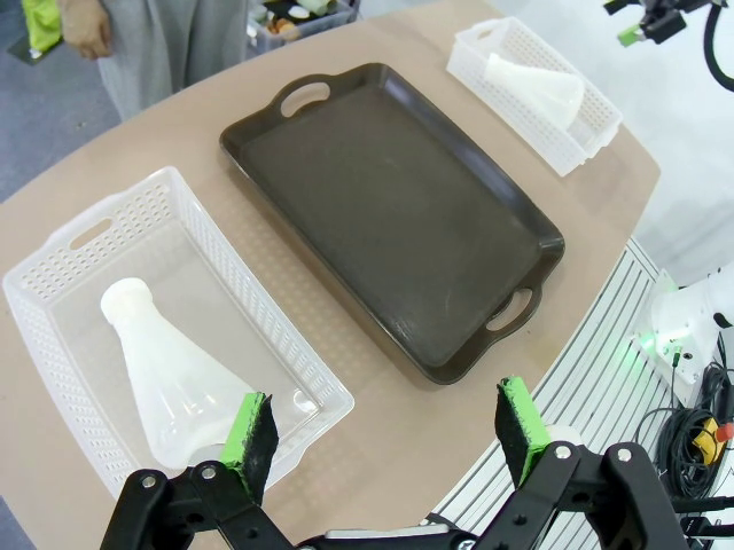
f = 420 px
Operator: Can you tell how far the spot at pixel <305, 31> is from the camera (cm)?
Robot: 179.6 centimetres
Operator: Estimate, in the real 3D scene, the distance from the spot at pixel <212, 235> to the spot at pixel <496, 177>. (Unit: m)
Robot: 0.373 metres
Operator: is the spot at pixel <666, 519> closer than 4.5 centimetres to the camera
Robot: no
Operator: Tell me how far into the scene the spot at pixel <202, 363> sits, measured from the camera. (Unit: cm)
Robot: 33.6 centimetres
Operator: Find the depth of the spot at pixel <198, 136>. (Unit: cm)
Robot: 47.4 centimetres
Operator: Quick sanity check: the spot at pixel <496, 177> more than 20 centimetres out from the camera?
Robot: yes
